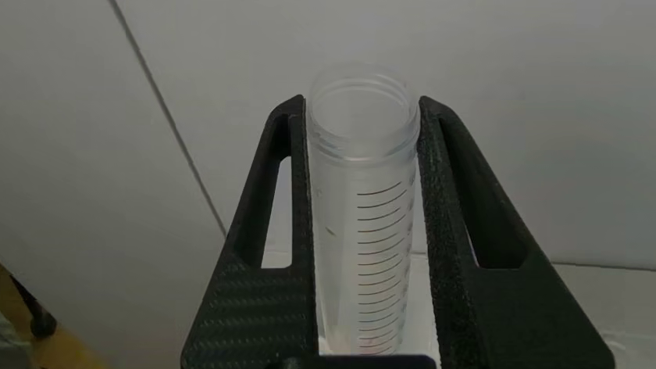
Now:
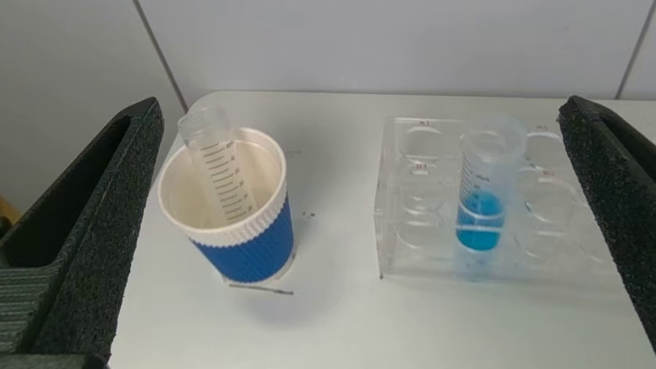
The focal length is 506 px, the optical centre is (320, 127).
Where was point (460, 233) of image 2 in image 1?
out of view
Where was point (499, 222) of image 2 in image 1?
out of view
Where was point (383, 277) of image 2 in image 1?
out of view
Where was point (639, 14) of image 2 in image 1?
out of view
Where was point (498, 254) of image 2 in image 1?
out of view
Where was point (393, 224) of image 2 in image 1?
out of view
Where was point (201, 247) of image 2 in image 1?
out of view
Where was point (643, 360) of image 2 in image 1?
out of view
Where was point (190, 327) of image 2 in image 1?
out of view
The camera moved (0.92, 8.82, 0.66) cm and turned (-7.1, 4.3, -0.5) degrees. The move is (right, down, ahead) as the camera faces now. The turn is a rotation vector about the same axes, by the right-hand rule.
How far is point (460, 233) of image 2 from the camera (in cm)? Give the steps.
Same point in image 1: out of view, so can't triangulate
Estimated depth ≈ 32.7 cm
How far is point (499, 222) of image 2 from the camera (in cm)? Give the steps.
Same point in image 1: out of view, so can't triangulate
Estimated depth ≈ 32.0 cm
